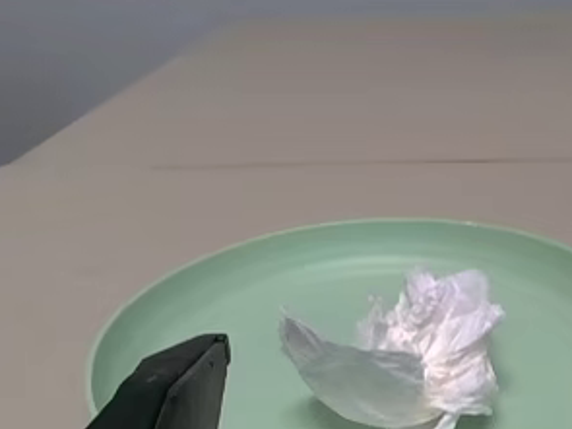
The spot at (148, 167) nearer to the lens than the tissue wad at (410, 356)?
no

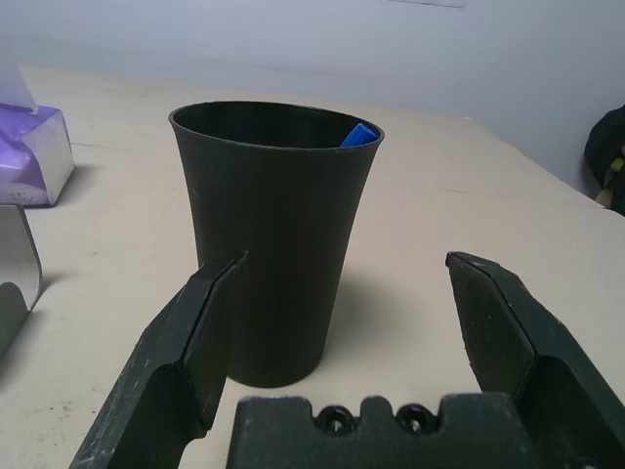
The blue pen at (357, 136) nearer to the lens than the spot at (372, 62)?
yes

